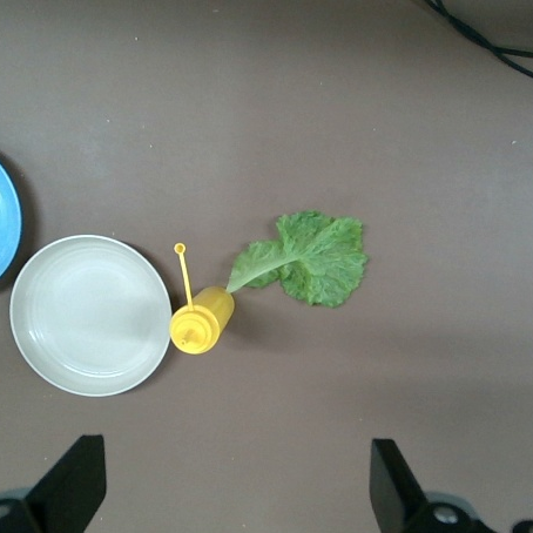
Input: Does a push to the left in the image carry the lettuce near (310,258) away from or toward the yellow bottle near (201,321)?
Output: Toward.
Input: With x increasing rightward in the image, would sorting the list [the yellow bottle near (201,321), the lettuce near (310,258)] by ascending x leave it unchanged?
Output: Yes.
